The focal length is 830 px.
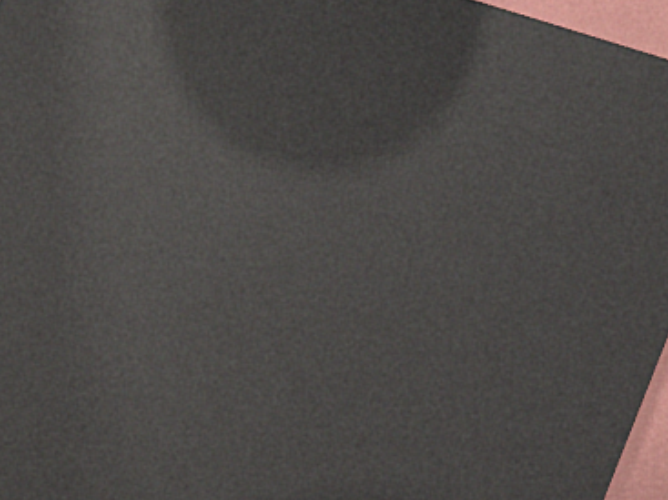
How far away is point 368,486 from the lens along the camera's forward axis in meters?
0.210

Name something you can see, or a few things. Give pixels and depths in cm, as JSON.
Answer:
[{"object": "box", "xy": [277, 346], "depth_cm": 20.6}]

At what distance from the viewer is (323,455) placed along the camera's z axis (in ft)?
0.686

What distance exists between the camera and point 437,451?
0.688ft

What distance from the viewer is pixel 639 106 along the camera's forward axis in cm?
20.3

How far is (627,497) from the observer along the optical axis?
0.810 ft

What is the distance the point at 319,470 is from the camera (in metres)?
0.209

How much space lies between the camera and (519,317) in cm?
20.7

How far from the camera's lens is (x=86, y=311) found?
20.4cm

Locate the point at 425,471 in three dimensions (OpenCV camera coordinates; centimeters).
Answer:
(2.3, 5.7, 21.0)
